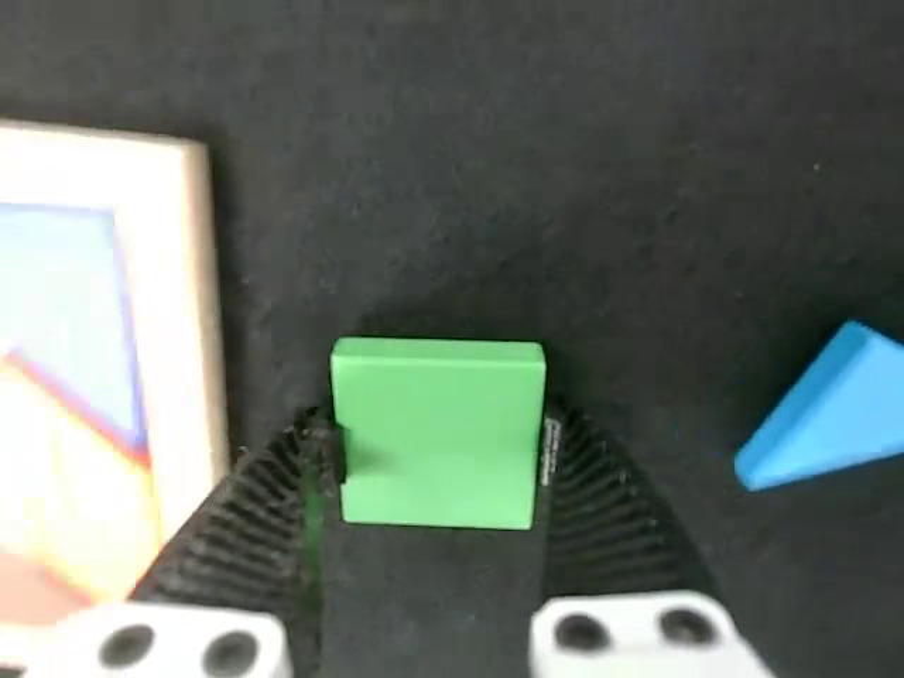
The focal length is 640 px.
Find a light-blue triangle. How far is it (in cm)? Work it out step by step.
Location: (825, 410)
Endpoints: (790, 388), (877, 459)
Size in the image = √((877 − 790)² + (459 − 388)²) = 112 px
True size ≈ 2.0 cm
Depth = focal length × true size / size in the image = 640 × 2.0 / 112 = 11.4 cm
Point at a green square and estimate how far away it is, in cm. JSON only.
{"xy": [438, 410], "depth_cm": 11.4}
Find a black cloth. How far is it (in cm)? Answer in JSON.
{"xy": [565, 171], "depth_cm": 10.8}
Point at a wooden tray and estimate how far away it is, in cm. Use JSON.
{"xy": [199, 283], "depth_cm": 11.3}
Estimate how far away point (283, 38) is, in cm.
9.9
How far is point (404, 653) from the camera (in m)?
0.152
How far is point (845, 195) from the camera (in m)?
0.109
